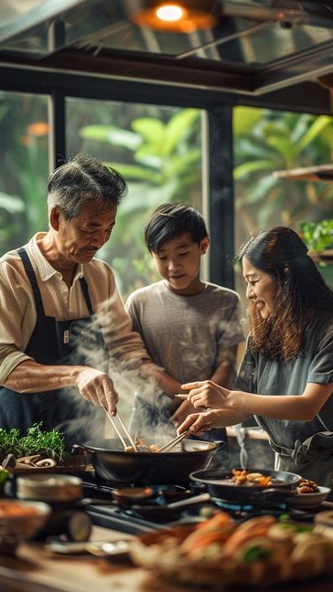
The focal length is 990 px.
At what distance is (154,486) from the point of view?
8.50ft

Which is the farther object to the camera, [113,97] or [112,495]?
[113,97]

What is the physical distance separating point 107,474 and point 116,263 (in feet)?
18.3

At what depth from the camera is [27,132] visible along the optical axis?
8690mm

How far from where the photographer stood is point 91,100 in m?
4.80

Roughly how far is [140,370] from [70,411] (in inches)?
13.1

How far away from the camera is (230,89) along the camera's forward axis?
12.8 feet

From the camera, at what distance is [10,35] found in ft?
8.87

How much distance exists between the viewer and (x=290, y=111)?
5.47 m

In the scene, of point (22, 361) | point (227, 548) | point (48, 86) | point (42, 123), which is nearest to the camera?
point (227, 548)

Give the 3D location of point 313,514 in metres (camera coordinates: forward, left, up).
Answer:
(2.35, -0.35, -0.52)

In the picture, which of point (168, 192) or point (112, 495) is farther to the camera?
point (168, 192)

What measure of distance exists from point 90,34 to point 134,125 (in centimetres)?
605

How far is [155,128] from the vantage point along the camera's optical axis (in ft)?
28.7

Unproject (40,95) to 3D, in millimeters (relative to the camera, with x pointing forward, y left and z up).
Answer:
(4766, 607, 969)

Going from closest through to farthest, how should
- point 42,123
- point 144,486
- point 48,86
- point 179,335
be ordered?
point 144,486 → point 179,335 → point 48,86 → point 42,123

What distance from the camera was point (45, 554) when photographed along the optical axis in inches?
79.8

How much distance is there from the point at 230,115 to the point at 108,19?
2.87m

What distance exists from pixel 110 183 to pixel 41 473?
112 centimetres

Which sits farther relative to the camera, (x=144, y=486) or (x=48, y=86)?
(x=48, y=86)

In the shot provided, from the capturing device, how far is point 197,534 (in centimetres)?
187

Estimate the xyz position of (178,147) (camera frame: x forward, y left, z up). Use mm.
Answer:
(9159, -115, 1382)

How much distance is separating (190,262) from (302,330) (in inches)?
27.0
